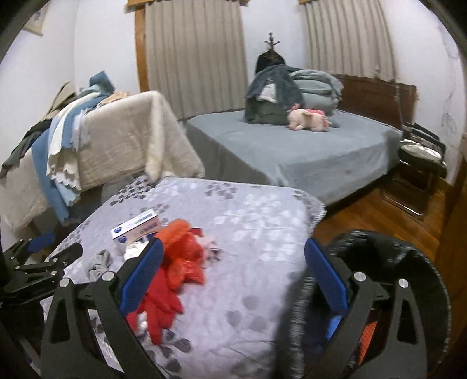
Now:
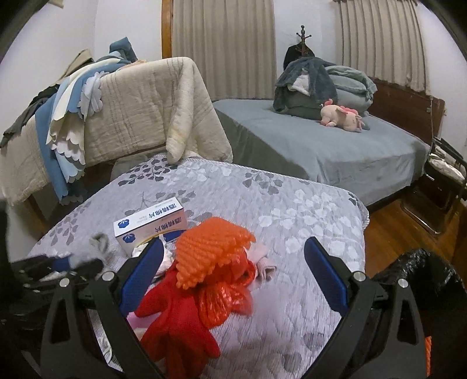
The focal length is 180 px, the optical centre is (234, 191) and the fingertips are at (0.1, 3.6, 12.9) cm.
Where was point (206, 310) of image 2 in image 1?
[170, 279]
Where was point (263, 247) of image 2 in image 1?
[211, 236]
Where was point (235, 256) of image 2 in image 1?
[187, 240]
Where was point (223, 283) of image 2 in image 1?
[179, 259]
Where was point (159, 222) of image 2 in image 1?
[142, 226]
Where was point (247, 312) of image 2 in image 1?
[201, 281]
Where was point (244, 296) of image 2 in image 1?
[194, 267]
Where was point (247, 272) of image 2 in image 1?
[198, 253]
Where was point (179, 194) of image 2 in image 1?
[158, 207]
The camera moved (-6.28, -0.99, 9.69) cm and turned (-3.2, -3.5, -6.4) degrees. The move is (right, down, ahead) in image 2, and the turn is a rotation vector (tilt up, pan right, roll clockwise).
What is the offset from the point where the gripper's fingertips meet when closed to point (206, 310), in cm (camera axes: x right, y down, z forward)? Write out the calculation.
Same point in image 1: (170, 279)
Lens distortion: too large to triangulate
Depth by eye ≈ 13.4 cm
Right of the camera ≈ -2.5 cm
Down from the camera ≈ 10.7 cm
From the fingertips = (right, down, depth) − fingertips = (-2.5, 10.7, 13.4) − (0.1, 3.6, 12.9) = (-2.6, 7.1, 0.5) cm
Between the fingers? no
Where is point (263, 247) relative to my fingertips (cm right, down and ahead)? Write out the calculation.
Same point in image 1: (211, 236)
Lens distortion: small
With the camera's turn undone = (211, 236) rotated by (3.2, 3.5, 6.4) degrees = (218, 223)
Parallax in x = 218 − 263 = -45 px
Pixels from centre = 218 − 234 = -16 px
Depth = (focal length × move right − pixels from centre × move ahead) / parallax = (180 × (-6.28) − (-16) × 9.69) / (-45) = (-1130.4 − (-155.04)) / (-45) = -975.36 / (-45) = 21.7 cm
Right of the camera ≈ 3.6 cm
Down from the camera ≈ 7.0 cm
From the fingertips = (right, down, depth) − fingertips = (3.6, 7.0, 21.7) − (0.1, 3.6, 12.9) = (3.5, 3.4, 8.8) cm
Between the fingers? no
